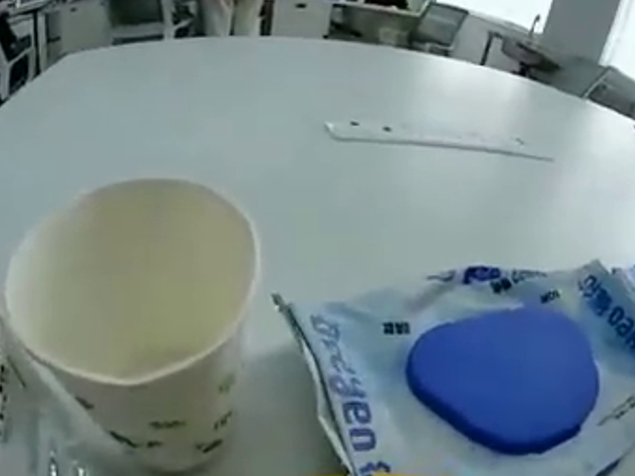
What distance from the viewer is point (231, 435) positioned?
0.426 feet

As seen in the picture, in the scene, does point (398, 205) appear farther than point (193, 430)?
Yes

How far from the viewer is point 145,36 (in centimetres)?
205.3

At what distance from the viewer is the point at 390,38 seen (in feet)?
9.767

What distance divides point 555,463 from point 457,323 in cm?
7.9

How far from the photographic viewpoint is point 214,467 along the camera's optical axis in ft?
0.389

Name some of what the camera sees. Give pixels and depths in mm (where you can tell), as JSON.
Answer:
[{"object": "flat see-through packet", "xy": [499, 390]}, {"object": "white table", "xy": [311, 128], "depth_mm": 367}, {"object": "paper cup", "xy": [137, 315], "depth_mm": 127}]

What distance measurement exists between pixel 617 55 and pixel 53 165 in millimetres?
3055

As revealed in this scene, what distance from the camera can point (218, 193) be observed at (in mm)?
108

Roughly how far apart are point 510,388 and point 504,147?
349 millimetres

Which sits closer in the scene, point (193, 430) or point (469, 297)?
point (193, 430)

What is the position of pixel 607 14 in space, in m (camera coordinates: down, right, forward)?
(-1.676, 1.888, 1.861)

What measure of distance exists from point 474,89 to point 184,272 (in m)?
0.694

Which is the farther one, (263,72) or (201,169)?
(263,72)

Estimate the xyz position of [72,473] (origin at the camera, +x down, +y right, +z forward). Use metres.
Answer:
(0.059, -0.070, 0.079)

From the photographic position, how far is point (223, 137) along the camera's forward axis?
0.331 metres

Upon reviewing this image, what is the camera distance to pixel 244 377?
0.151 metres

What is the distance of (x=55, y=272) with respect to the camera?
9.4 cm
